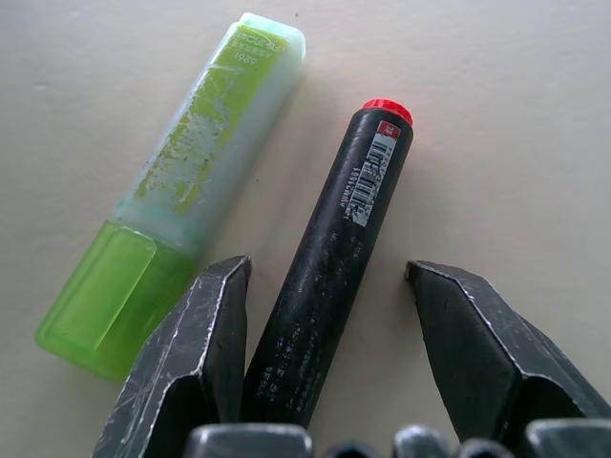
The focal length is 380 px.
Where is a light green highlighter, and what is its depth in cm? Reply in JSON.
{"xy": [136, 269], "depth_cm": 9.0}
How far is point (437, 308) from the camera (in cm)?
8.1
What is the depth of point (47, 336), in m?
0.08
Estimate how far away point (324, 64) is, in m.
0.12
